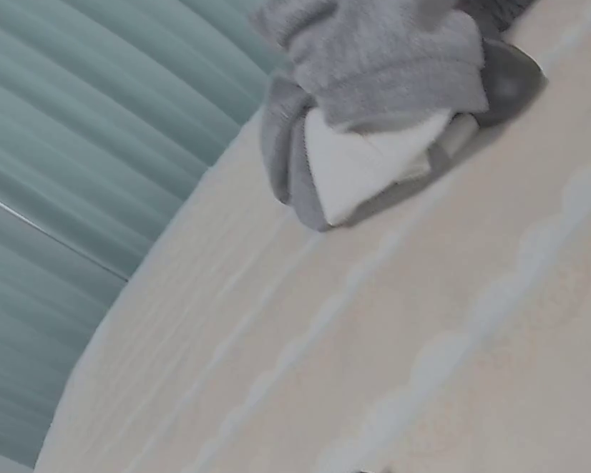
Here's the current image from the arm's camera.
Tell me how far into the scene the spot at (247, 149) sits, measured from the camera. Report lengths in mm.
about 748 mm
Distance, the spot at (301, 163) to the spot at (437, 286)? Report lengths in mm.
about 144 mm
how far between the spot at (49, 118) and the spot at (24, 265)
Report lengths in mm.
about 622 mm
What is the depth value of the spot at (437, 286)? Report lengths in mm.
about 148 mm
